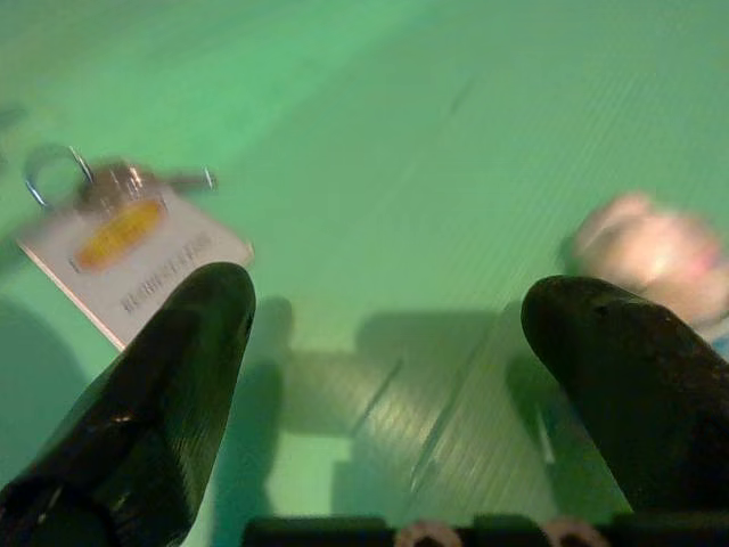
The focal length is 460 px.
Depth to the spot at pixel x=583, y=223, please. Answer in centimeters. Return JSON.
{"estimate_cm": 12.5}
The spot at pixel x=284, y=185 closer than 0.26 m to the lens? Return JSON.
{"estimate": true}
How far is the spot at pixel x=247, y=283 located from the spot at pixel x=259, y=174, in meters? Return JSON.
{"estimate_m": 0.067}
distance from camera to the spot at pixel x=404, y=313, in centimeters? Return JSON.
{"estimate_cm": 12.5}
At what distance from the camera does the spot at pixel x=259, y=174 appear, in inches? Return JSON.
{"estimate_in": 6.2}
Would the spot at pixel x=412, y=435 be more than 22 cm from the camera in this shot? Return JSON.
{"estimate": false}
